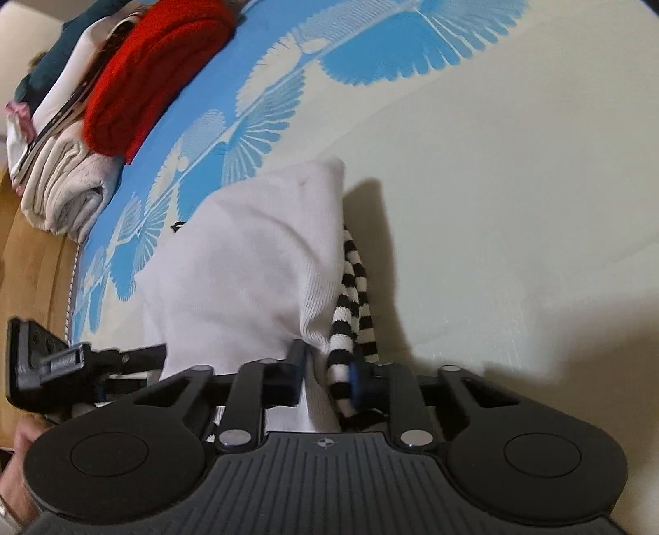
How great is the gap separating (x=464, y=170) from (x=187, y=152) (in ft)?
1.592

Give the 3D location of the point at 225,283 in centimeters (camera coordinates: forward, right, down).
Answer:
(16.8, -5.7, 0.4)

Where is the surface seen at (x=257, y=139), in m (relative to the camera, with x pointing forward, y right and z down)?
(0.335, -0.083, -0.163)

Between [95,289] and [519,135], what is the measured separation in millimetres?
979

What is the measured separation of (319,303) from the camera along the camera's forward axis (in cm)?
14.1

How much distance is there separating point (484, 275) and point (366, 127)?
0.510 ft

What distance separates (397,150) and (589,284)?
157mm

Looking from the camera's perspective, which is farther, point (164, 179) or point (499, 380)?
point (164, 179)

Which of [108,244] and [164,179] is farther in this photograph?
[108,244]

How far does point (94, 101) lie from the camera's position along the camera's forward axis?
23.13 inches

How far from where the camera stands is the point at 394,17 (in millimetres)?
253

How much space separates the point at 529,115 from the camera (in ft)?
0.488

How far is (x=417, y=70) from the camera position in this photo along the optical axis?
215 millimetres

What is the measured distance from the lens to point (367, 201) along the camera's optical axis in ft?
0.697

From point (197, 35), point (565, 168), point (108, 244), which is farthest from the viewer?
point (108, 244)

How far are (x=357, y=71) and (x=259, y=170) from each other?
5.82 inches

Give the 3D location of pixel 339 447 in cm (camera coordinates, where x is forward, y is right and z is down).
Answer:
(5.5, 0.3, 3.4)

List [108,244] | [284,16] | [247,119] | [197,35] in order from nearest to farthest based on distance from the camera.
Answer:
[247,119]
[284,16]
[197,35]
[108,244]

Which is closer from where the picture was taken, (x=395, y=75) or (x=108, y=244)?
(x=395, y=75)

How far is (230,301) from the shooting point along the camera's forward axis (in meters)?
0.165

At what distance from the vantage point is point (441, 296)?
0.164 metres

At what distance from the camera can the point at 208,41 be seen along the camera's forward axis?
578mm

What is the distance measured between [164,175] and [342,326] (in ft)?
1.844
